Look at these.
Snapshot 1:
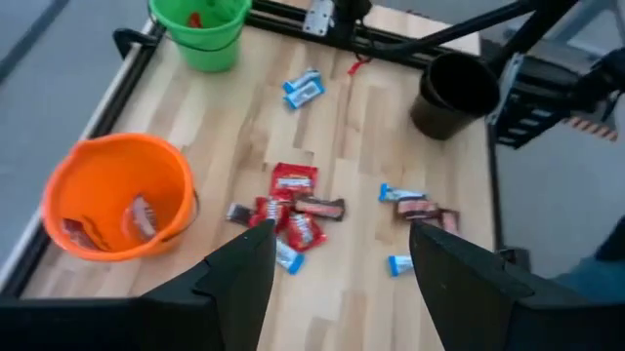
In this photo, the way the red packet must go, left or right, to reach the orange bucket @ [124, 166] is left.
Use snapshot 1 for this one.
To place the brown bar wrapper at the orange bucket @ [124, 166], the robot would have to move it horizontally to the left in the image.
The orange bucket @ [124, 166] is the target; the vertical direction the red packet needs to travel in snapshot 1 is up.
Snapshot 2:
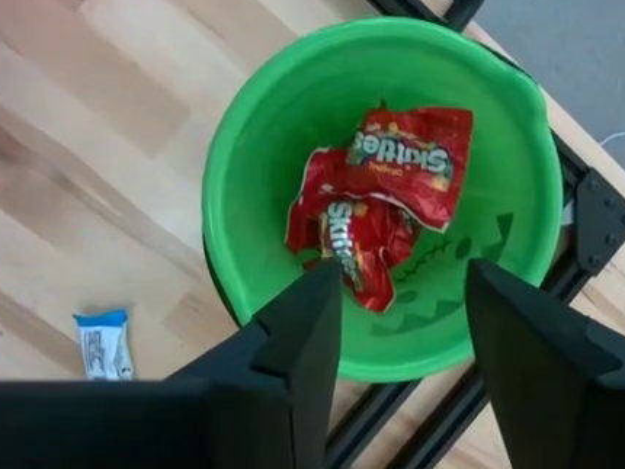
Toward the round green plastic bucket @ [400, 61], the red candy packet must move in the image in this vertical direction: up.
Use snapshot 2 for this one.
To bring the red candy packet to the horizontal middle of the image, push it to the left.
